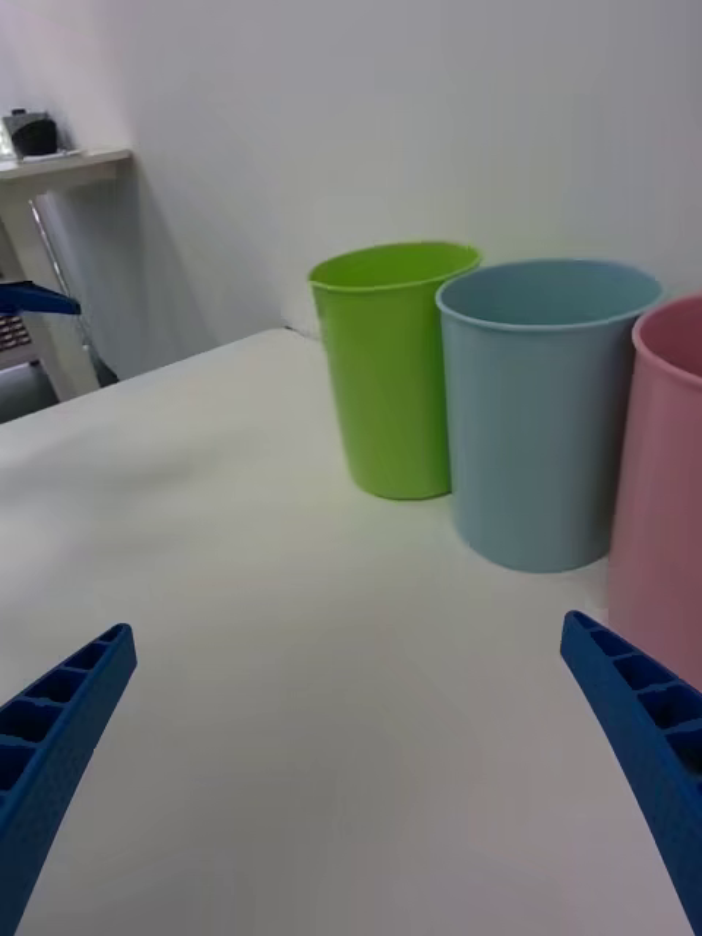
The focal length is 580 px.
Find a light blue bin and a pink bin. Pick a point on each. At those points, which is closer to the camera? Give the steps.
Light blue bin: pixel (543, 411), depth ≈ 39.8 cm
Pink bin: pixel (666, 483), depth ≈ 32.7 cm
Compare the depths: 32.7 < 39.8
Answer: pink bin
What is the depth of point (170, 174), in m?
1.23
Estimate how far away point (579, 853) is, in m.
0.31
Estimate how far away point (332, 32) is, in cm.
68.1
